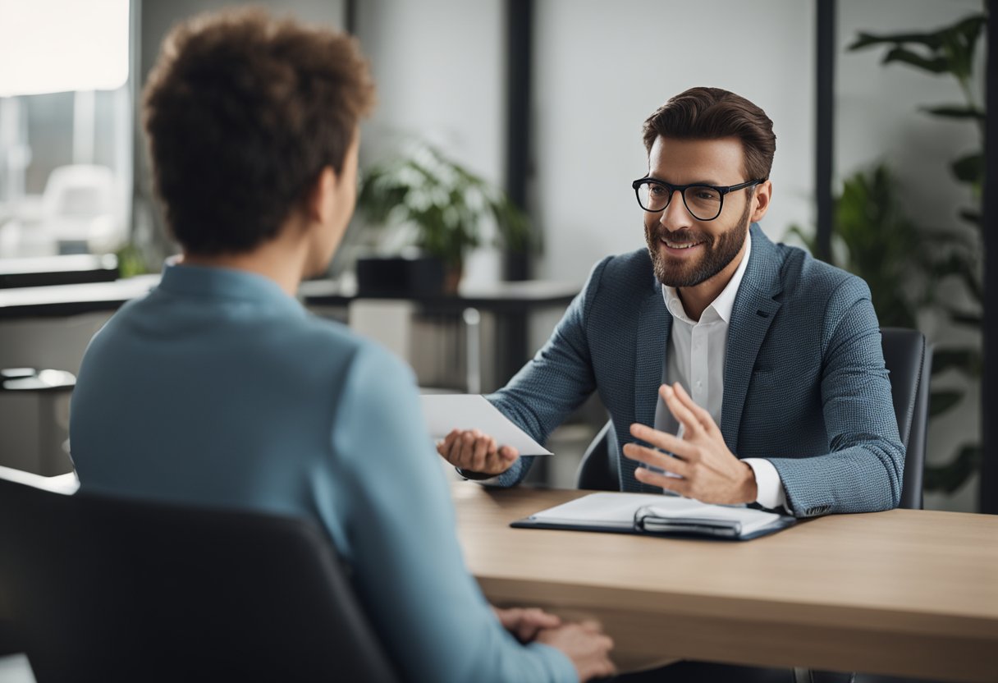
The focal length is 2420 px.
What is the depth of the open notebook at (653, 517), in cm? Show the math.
Opposite edges: (548, 509), (793, 524)
Physical size ≈ 27.7 cm
Size in pixels = sqrt((793 - 548)^2 + (524 - 509)^2) = 245 px
Depth = focal length * physical size / size in pixels = 2420 * 27.7 / 245 = 273.6 cm
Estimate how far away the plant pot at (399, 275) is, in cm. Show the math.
Opposite edges: (356, 276), (443, 278)
Physical size ≈ 22.7 cm
Size in pixels = sqrt((443 - 356)^2 + (278 - 276)^2) = 87 px
Depth = focal length * physical size / size in pixels = 2420 * 22.7 / 87 = 631.4 cm
